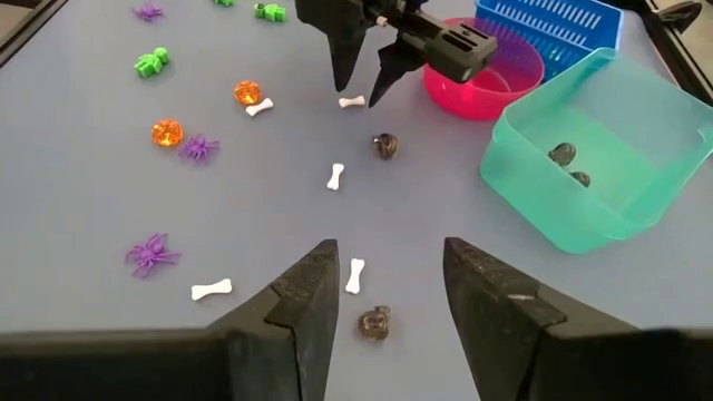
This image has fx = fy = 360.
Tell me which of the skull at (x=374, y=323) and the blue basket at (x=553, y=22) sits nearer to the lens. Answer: The skull
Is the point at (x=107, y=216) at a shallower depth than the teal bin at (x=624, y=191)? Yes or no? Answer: Yes
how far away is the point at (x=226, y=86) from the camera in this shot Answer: Around 34.3 cm
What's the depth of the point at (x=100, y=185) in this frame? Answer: Around 26.9 cm
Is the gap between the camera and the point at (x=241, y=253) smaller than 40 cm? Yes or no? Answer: Yes
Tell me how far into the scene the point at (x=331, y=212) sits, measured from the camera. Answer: Around 28.2 cm
